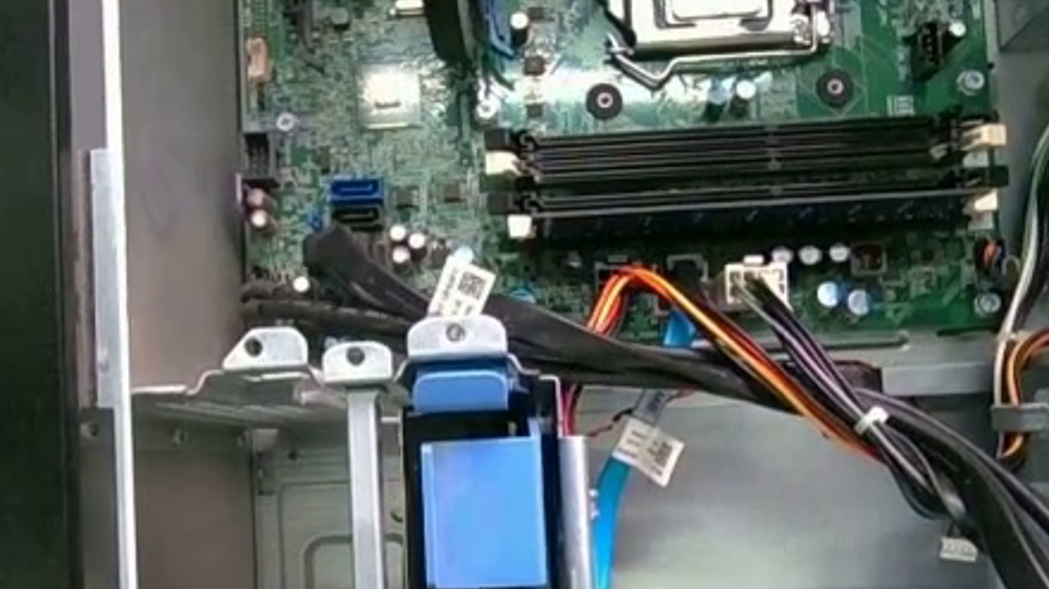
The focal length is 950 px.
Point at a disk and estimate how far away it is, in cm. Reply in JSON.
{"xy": [485, 516], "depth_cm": 16.5}
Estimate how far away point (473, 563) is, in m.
0.165
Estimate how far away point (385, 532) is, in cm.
17.0
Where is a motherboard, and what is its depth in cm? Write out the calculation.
Location: (671, 60)
Opposite edges: (244, 91), (992, 91)
Size in the image = 992 - 244 = 748 px
Real size ≈ 24.4 cm
Distance from the camera = focal length * real size / size in the image = 950 * 24.4 / 748 = 31.0 cm
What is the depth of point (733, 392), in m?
0.252
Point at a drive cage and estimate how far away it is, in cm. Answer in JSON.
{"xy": [292, 356], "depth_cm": 16.6}
